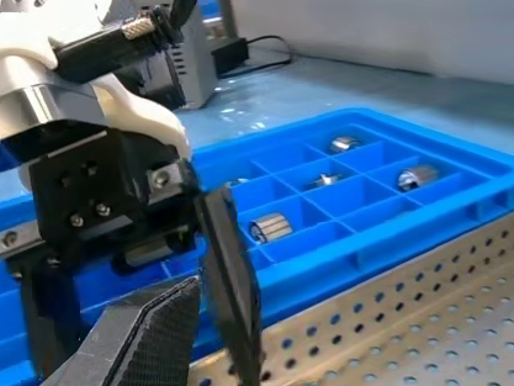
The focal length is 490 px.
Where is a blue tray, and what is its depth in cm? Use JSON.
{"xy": [471, 195], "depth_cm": 29.8}
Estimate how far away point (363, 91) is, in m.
0.778
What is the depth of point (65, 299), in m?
0.183
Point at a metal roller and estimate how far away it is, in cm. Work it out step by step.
Pixel: (269, 228)
Endpoints: (252, 234), (286, 220)
Size in pixels = sqrt((286 - 252)^2 + (234 - 220)^2) = 37 px
True size ≈ 2.6 cm
Depth = focal length * true size / size in pixels = 490 * 2.6 / 37 = 34.4 cm
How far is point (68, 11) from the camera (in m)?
0.188
